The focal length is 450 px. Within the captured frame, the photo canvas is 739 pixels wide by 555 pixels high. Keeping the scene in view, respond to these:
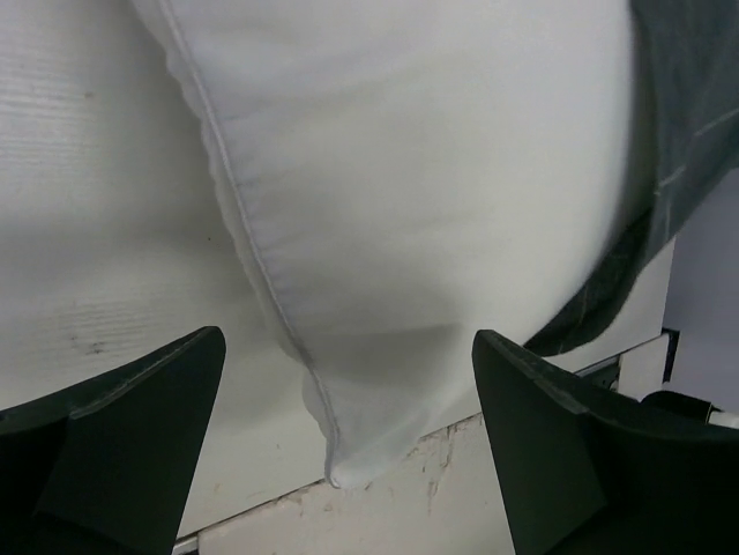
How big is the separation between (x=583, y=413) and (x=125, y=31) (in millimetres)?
265

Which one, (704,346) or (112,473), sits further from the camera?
(704,346)

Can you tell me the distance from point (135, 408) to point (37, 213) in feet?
0.575

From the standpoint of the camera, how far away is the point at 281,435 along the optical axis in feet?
1.060

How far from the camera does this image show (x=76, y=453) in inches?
2.96

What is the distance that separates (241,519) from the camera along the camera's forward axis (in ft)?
1.033

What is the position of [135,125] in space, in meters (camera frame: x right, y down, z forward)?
(-0.121, -0.084, 0.235)

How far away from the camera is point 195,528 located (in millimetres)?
294

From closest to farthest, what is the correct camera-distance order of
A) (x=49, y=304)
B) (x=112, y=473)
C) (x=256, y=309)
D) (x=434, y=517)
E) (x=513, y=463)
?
(x=112, y=473) < (x=513, y=463) < (x=49, y=304) < (x=256, y=309) < (x=434, y=517)

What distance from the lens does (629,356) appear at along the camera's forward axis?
680mm

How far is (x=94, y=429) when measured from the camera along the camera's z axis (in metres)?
0.080

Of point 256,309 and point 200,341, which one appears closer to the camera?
point 200,341

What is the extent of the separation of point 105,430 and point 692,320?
91.0 centimetres

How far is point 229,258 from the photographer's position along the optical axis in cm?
27.8

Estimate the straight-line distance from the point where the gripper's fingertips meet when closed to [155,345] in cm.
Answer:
16.1

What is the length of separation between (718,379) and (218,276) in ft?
2.755

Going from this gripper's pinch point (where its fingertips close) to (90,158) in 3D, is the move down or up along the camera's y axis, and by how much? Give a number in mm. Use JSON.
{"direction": "up", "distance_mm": 80}

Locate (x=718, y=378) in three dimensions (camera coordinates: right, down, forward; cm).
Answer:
(58.9, 15.6, 74.2)

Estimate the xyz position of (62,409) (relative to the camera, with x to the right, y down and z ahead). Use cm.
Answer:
(-5.4, 2.2, 7.9)

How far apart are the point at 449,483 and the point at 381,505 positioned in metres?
0.091

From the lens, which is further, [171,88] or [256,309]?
[256,309]

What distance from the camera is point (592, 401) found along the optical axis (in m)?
0.083

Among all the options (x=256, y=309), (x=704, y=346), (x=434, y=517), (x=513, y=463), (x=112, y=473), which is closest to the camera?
(x=112, y=473)

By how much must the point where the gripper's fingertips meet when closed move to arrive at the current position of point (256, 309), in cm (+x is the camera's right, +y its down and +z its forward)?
(-6.5, -0.1, 14.6)

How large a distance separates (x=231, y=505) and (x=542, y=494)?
0.895 ft

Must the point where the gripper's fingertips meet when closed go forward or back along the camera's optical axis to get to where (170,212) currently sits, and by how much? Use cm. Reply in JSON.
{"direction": "forward", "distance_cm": 10.4}

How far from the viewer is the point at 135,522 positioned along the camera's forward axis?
0.094 meters
